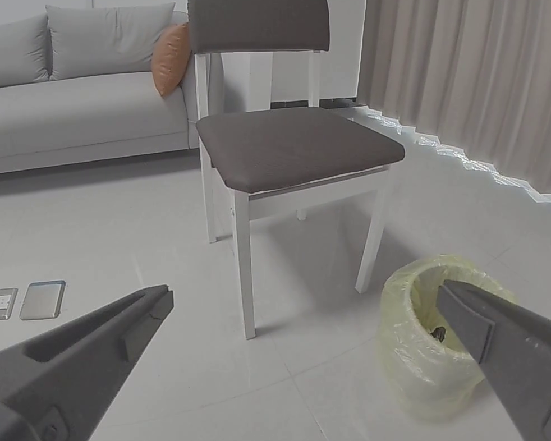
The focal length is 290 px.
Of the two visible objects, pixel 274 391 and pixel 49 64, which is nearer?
pixel 274 391

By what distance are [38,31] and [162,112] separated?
38.34 inches

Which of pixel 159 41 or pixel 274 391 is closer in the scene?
pixel 274 391

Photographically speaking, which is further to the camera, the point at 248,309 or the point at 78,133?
the point at 78,133

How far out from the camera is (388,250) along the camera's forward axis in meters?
0.95

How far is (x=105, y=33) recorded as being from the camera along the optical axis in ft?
3.87

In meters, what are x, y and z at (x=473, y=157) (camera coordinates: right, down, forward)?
(1.189, -0.323, 1.483)

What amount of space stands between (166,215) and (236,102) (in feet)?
2.31

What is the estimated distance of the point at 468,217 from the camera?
1.09 meters

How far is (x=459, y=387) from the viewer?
0.42 meters

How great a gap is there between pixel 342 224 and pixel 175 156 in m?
0.94

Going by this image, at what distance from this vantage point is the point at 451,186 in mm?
1292

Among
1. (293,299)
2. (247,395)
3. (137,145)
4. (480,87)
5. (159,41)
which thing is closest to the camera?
(247,395)

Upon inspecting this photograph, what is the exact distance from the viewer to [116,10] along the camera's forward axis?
3.880 feet

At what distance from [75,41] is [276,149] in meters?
1.44

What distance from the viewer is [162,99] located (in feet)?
3.51

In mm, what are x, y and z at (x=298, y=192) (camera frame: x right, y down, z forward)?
(40, -49, 511)

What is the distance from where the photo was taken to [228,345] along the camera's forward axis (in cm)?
68.9

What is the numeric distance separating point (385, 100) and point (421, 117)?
1.250ft

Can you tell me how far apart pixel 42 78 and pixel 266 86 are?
1.25m

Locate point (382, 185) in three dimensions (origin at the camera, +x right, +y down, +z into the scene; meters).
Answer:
(0.232, -0.070, 0.601)

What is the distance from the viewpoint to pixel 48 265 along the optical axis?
816 mm

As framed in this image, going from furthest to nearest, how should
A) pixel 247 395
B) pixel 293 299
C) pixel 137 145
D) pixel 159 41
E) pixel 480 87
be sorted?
1. pixel 480 87
2. pixel 137 145
3. pixel 159 41
4. pixel 293 299
5. pixel 247 395
